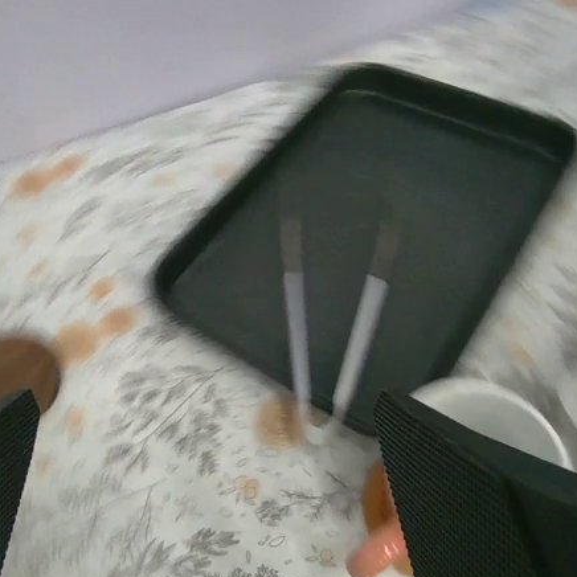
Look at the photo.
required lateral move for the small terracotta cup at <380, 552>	Right.
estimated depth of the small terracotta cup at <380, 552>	11 inches.
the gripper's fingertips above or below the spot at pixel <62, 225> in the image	Below.
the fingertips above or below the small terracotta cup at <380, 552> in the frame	Above.
